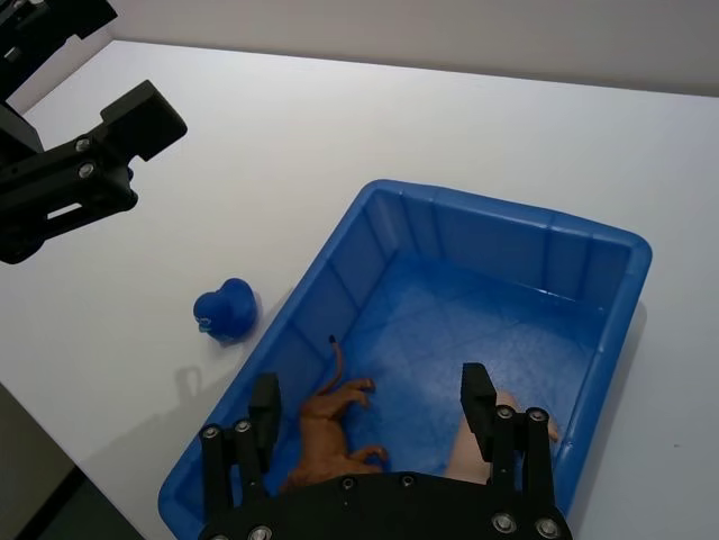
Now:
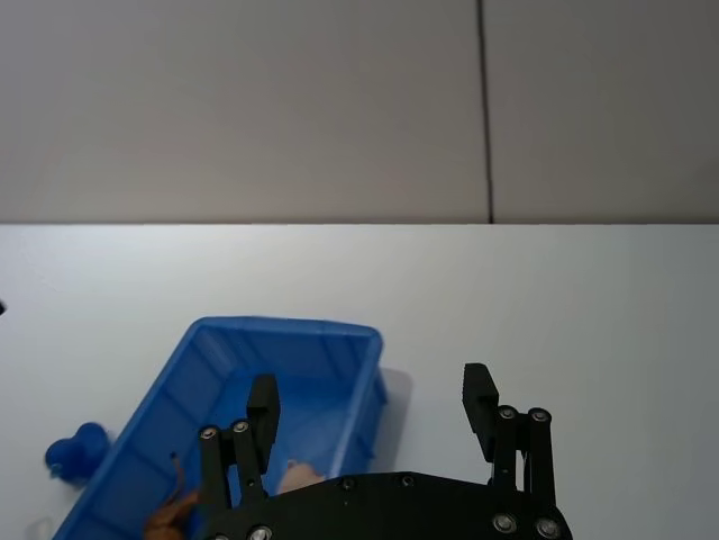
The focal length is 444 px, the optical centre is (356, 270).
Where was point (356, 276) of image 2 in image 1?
[564, 154]
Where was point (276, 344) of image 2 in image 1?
[473, 230]
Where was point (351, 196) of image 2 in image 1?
[570, 41]
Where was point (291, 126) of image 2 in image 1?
out of view
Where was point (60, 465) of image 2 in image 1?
[208, 320]
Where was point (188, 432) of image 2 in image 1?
[347, 315]
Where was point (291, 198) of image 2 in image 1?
[480, 37]
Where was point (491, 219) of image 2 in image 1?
out of view
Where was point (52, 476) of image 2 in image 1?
[200, 330]
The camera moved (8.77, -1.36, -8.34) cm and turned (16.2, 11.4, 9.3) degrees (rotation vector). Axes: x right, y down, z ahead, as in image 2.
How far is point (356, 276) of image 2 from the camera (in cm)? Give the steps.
In image 1: (564, 154)
Lens distortion: small
Without the rotation = (564, 154) rotated by (-16.2, -11.4, -9.3) degrees = (449, 263)
Shift in x = 449 - 356 = 93 px
Pixels from centre = 449 - 356 = 93 px
Depth = (focal length · move right - pixels from centre · move ahead) / shift = (444 · 8.77 - 93 · (-8.34)) / 93 = (3893.88 - (-775.62)) / 93 = 4669.5 / 93 = 50.2 cm
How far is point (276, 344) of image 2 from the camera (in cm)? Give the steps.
In image 1: (473, 230)
Lens distortion: small
Without the rotation = (473, 230) rotated by (-16.2, -11.4, -9.3) degrees = (385, 345)
Shift in x = 385 - 276 = 109 px
Pixels from centre = 385 - 356 = 29 px
Depth = (focal length · move right - pixels from centre · move ahead) / shift = (444 · 8.77 - 29 · (-8.34)) / 109 = (3893.88 - (-241.86)) / 109 = 4135.74 / 109 = 37.9 cm
